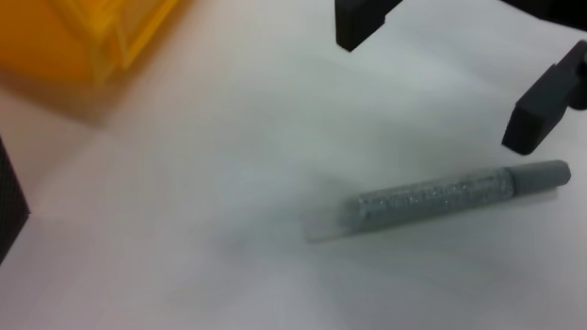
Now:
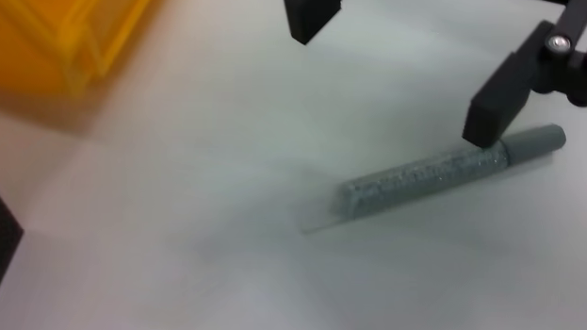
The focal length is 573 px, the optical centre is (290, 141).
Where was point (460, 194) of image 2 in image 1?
[465, 219]
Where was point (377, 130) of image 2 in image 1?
[387, 150]
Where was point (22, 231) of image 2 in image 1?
[29, 212]
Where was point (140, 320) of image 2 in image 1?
[139, 311]
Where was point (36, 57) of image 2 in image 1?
[66, 40]
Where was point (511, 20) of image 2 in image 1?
[521, 60]
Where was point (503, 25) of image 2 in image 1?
[514, 64]
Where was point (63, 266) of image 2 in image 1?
[66, 251]
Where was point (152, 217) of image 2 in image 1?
[159, 212]
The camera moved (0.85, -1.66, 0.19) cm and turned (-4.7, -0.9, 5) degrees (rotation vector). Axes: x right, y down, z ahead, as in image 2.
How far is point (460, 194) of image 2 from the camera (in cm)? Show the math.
Match in image 1: (465, 219)
Lens distortion: small
Without the rotation = (465, 219) rotated by (4.7, 0.9, -5) degrees = (478, 156)
Parallax in y = 156 − 194 = -38 px
Pixels from centre = 156 − 141 = 15 px
Depth = (focal length × move down − pixels from centre × move ahead) ÷ parallax = (573 × (-1.66) − 15 × 0.19) ÷ (-38) = (-951.18 − 2.85) ÷ (-38) = -954.03 ÷ (-38) = 25.1 cm
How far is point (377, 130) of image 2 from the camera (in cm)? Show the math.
Match in image 1: (387, 150)
Lens distortion: small
Without the rotation = (387, 150) rotated by (4.7, 0.9, -5) degrees = (395, 94)
Parallax in y = 94 − 130 = -36 px
Pixels from centre = 94 − 141 = -47 px
Depth = (focal length × move down − pixels from centre × move ahead) ÷ parallax = (573 × (-1.66) − (-47) × 0.19) ÷ (-36) = (-951.18 − (-8.93)) ÷ (-36) = -942.25 ÷ (-36) = 26.2 cm
